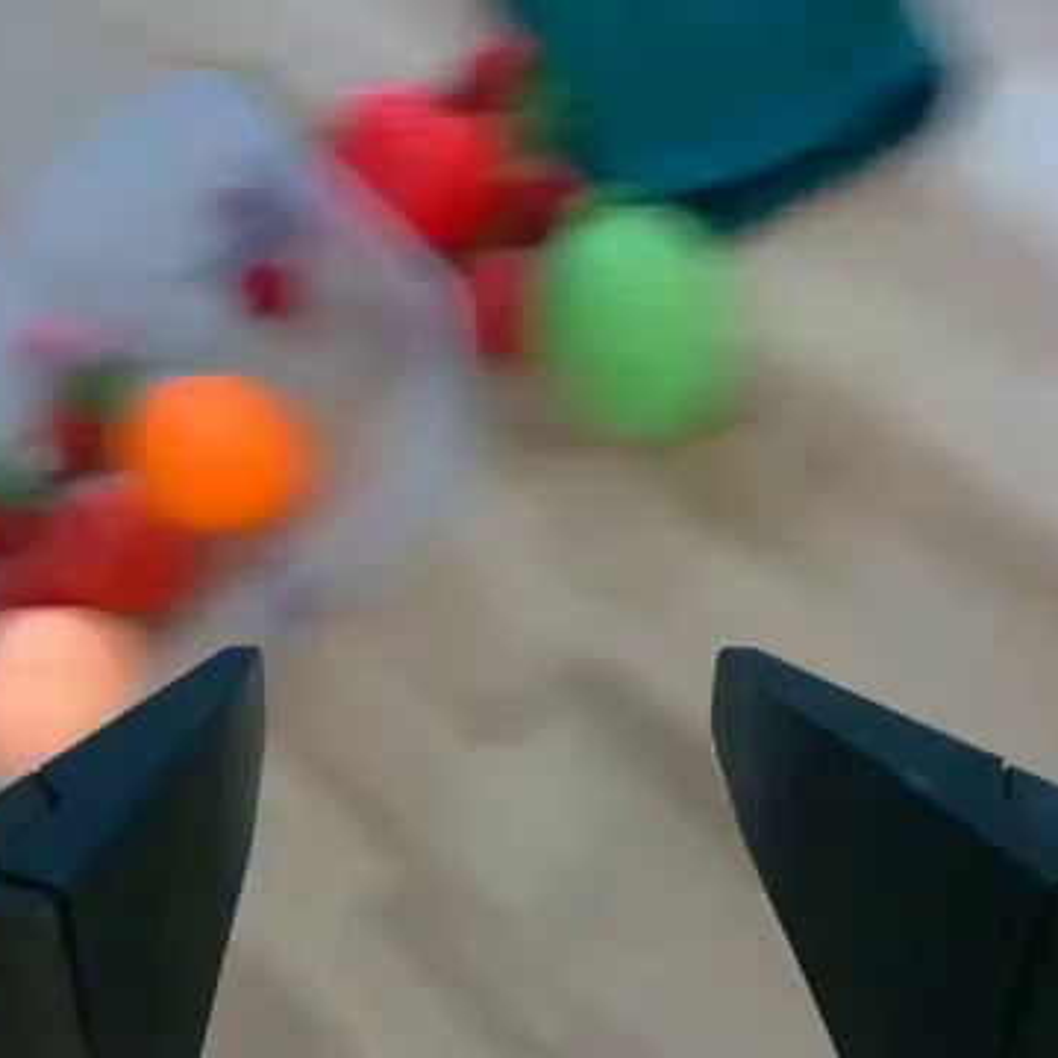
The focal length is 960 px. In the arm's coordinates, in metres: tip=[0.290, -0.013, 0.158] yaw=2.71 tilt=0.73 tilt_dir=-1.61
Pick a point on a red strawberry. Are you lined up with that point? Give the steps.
Red strawberry: at (498, 69)
Going straight down, the gripper lands at: (666, 771)
Error right in the picture ≈ -0.034 m
Error up in the picture ≈ 0.221 m
Picture right, in the arm's axes = (cos(yaw), sin(yaw)) = (cos(2.71), sin(2.71)) = (-0.908, 0.418)
Picture up, in the arm's axes = (-sin(yaw), cos(yaw)) = (-0.418, -0.908)
Move = error right × picture right + error up × picture up = -0.034 × (-0.908, 0.418) + 0.221 × (-0.418, -0.908) = (-0.062, -0.215) m
New position = tip + move = (0.290, -0.013) + (-0.062, -0.215) = (0.228, -0.228) m
Distance to move = √((-0.062)² + (-0.215)²) = 0.224 m
Lined up (within 0.02 m)? 0.224 ≥ 0.02, so no
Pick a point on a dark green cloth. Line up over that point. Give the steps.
Dark green cloth: at (739, 98)
Going straight down, the gripper lands at: (666, 771)
Error right in the picture ≈ 0.039 m
Error up in the picture ≈ 0.206 m
Picture right, in the arm's axes = (cos(yaw), sin(yaw)) = (cos(2.71), sin(2.71)) = (-0.908, 0.418)
Picture up, in the arm's axes = (-sin(yaw), cos(yaw)) = (-0.418, -0.908)
Move = error right × picture right + error up × picture up = 0.039 × (-0.908, 0.418) + 0.206 × (-0.418, -0.908) = (-0.122, -0.171) m
New position = tip + move = (0.290, -0.013) + (-0.122, -0.171) = (0.168, -0.184) m
Distance to move = √((-0.122)² + (-0.171)²) = 0.210 m
Lined up to begin with (within 0.02 m)? 0.210 ≥ 0.02, so no
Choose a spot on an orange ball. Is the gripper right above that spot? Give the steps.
Orange ball: at (216, 451)
Going straight down, the gripper lands at: (666, 771)
Error right in the picture ≈ -0.115 m
Error up in the picture ≈ 0.089 m
Picture right, in the arm's axes = (cos(yaw), sin(yaw)) = (cos(2.71), sin(2.71)) = (-0.908, 0.418)
Picture up, in the arm's axes = (-sin(yaw), cos(yaw)) = (-0.418, -0.908)
Move = error right × picture right + error up × picture up = -0.115 × (-0.908, 0.418) + 0.089 × (-0.418, -0.908) = (0.067, -0.129) m
New position = tip + move = (0.290, -0.013) + (0.067, -0.129) = (0.357, -0.142) m
Distance to move = √(0.067² + (-0.129)²) = 0.145 m
Lined up (within 0.02 m)? 0.145 ≥ 0.02, so no
